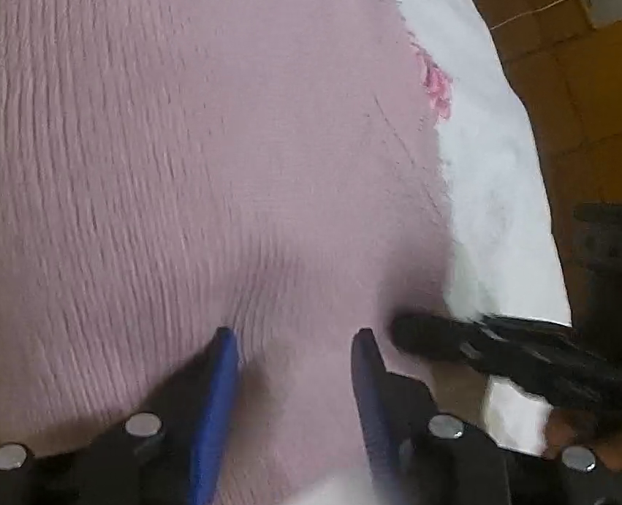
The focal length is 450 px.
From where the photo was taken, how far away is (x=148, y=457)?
72 mm

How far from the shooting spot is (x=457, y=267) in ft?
0.91

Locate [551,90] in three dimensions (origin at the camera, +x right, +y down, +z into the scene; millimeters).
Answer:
(837, -550, 1322)

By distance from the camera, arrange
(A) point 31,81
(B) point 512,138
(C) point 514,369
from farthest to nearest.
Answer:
(B) point 512,138 → (C) point 514,369 → (A) point 31,81

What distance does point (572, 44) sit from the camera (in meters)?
1.24

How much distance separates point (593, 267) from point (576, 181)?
4.383 ft

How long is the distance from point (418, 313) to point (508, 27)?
1580mm

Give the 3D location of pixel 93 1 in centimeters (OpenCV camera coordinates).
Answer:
(-5.4, -6.3, 9.1)

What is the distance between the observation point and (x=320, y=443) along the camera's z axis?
15.9 centimetres

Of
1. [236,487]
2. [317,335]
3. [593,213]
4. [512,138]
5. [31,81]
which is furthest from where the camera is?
[512,138]

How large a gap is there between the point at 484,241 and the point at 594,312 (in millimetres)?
120

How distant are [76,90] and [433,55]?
32.6cm

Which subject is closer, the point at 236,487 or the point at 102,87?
the point at 102,87

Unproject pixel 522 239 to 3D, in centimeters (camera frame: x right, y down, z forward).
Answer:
(22.2, -1.2, 43.4)

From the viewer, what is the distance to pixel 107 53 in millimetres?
96

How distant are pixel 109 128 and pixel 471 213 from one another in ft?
0.92

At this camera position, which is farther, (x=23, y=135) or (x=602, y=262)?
(x=602, y=262)

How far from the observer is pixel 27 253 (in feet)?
0.28

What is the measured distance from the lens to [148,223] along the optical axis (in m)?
0.11

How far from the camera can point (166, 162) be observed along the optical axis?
11.2 cm

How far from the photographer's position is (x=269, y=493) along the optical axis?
0.450ft

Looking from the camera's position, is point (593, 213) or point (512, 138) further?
point (512, 138)

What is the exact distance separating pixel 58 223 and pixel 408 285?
17.4 cm
